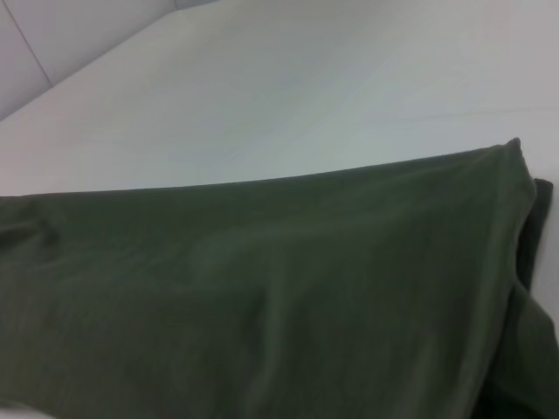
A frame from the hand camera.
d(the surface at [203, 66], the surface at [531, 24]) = 44.5cm
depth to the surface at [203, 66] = 78.1cm
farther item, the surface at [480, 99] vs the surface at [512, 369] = The surface at [480, 99]
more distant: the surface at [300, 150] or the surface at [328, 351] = The surface at [300, 150]
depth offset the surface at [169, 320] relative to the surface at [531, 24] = -20.7cm
